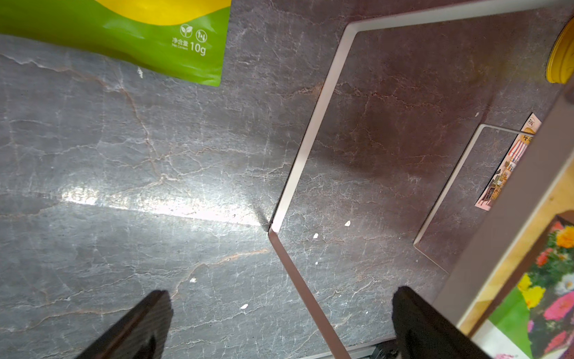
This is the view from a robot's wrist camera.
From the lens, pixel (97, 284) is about 194 mm away.
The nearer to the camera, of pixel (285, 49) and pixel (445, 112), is pixel (285, 49).
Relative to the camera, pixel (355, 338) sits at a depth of 449 mm.
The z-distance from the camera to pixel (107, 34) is 131 mm.
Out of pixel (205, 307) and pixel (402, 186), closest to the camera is pixel (205, 307).
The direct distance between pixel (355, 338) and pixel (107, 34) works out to 531 mm.
